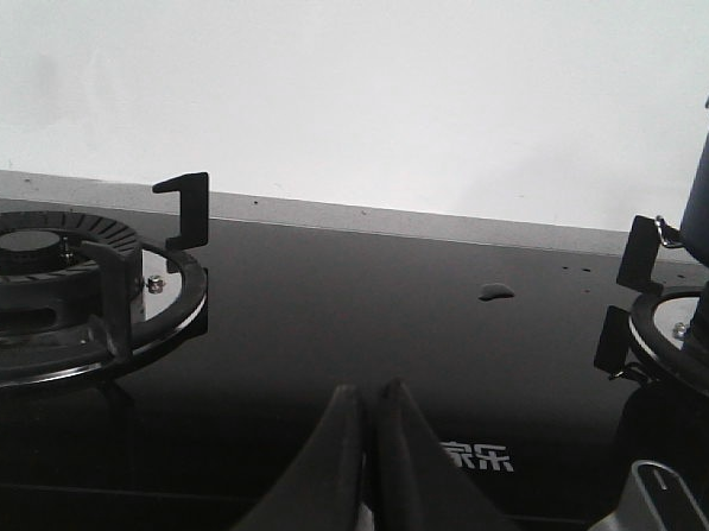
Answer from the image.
Can you tell me if the grey control knob at (657, 523) is right or left of the bare burner at (45, 279) in this shot?
Right
hey, quick one: if someone slid the grey control knob at (657, 523) over to the bare burner at (45, 279), would it be getting closer to the camera or farther from it?
Farther
For moving the grey control knob at (657, 523) to the bare burner at (45, 279), state the direction in the image: up or down.
Up
